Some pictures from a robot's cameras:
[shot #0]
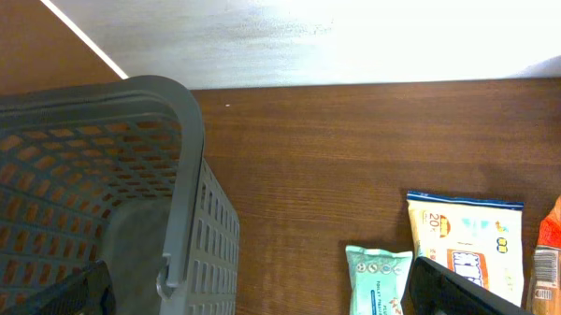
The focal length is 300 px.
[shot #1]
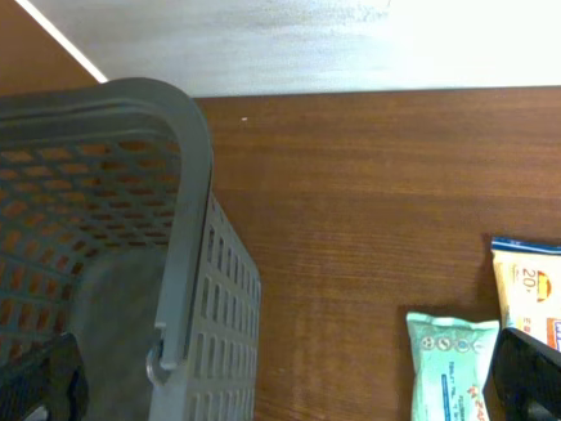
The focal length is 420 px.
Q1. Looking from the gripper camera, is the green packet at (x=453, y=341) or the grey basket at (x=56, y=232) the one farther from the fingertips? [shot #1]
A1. grey basket

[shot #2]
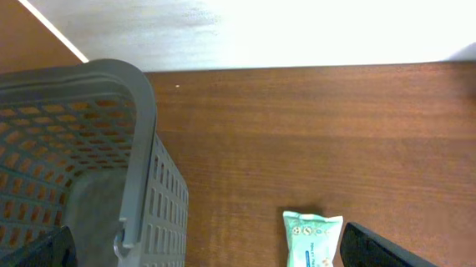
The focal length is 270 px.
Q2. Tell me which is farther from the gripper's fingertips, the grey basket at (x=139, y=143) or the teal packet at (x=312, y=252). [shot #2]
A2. teal packet

